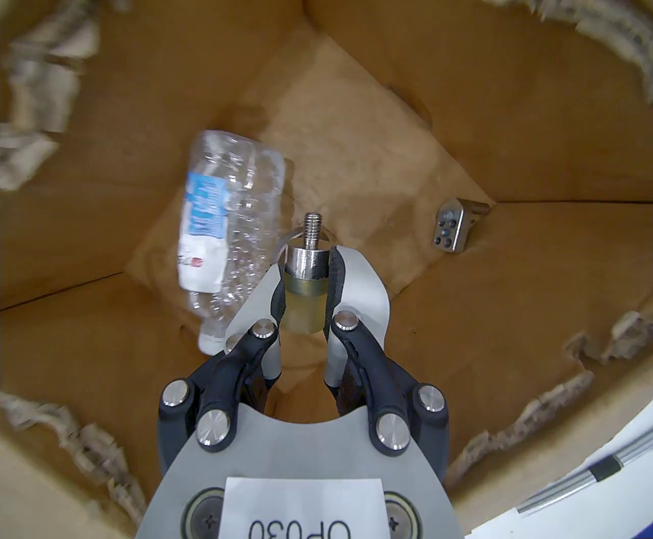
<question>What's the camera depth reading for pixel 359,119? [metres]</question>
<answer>~0.200 m</answer>
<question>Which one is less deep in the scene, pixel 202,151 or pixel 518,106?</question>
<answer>Pixel 518,106</answer>
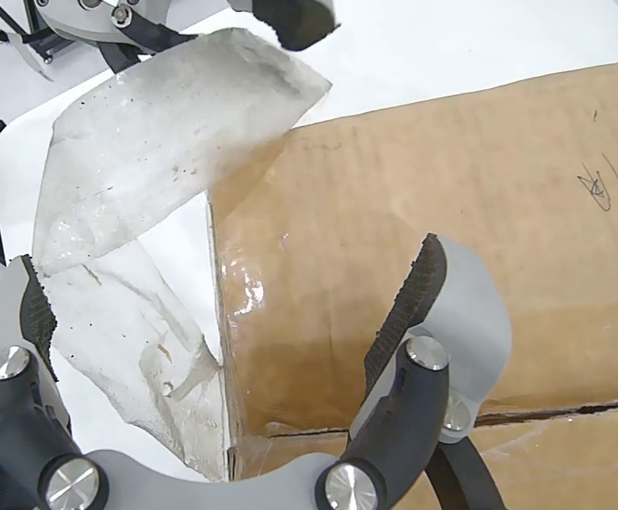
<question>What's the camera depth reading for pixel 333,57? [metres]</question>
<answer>~0.336 m</answer>
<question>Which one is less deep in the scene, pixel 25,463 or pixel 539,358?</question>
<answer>Pixel 25,463</answer>
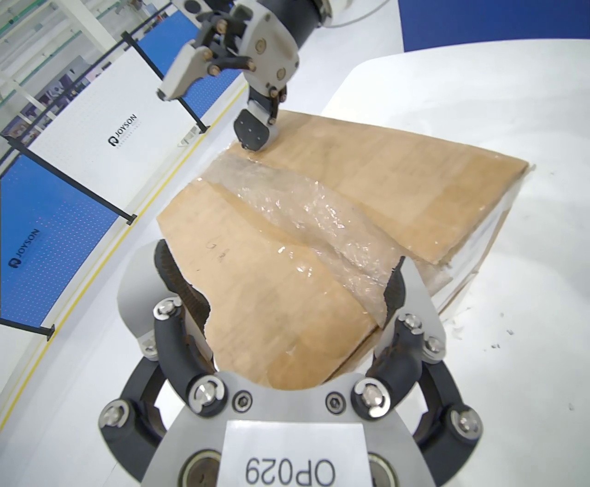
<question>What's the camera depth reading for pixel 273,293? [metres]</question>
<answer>~0.158 m</answer>
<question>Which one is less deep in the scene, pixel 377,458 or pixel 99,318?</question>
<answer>Pixel 377,458</answer>
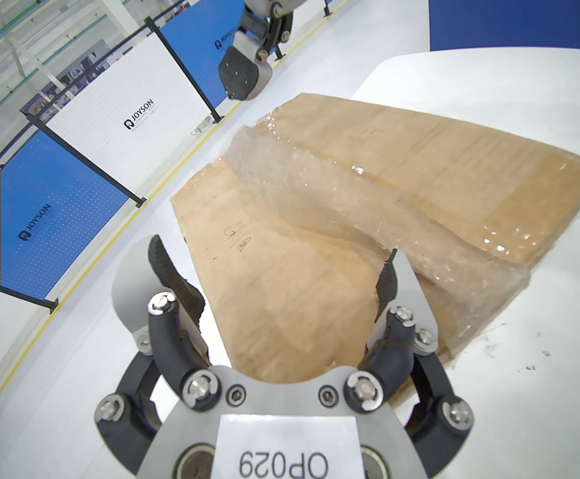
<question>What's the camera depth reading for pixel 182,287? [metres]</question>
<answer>~0.096 m</answer>
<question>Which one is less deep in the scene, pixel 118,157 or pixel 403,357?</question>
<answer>Pixel 403,357</answer>
